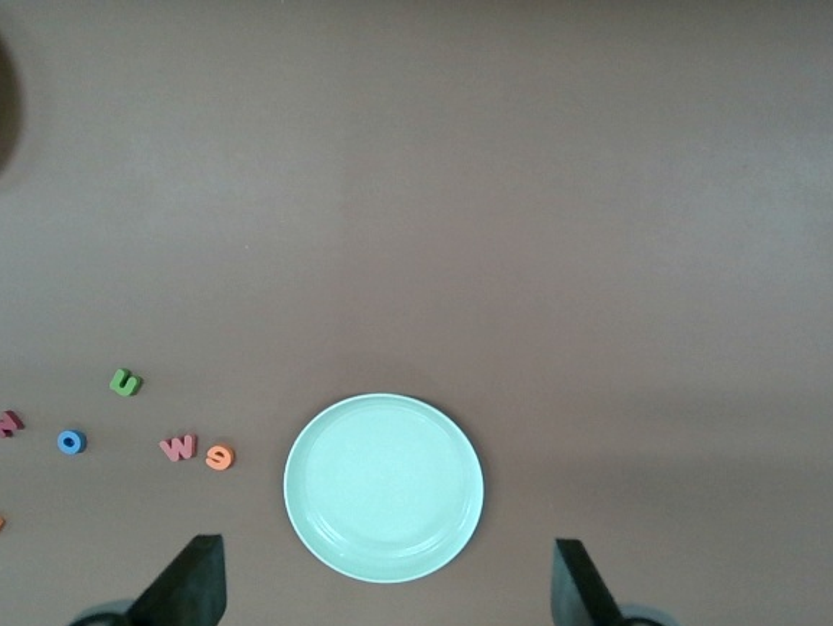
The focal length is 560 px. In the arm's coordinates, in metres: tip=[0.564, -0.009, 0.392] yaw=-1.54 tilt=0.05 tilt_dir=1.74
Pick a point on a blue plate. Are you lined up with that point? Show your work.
Blue plate: pixel (384, 486)
Where the gripper would land: (436, 360)
Gap right in the picture ~ -0.054 m
Gap up in the picture ~ -0.130 m
Picture right, in the arm's axes = (cos(yaw), sin(yaw)) = (cos(-1.54), sin(-1.54)) = (0.031, -1.000)
Picture up, in the arm's axes = (-sin(yaw), cos(yaw)) = (1.000, 0.031)
Move = gap right * picture right + gap up * picture up = -0.054 * (0.031, -1.000) + (-0.130) * (1.000, 0.031) = (-0.132, 0.050) m
New position = tip + move = (0.564, -0.009) + (-0.132, 0.050) = (0.432, 0.041) m
Distance to move = sqrt((-0.132)**2 + 0.050**2) = 0.141 m
Lined up (within 0.02 m)? 0.141 >= 0.02, so no
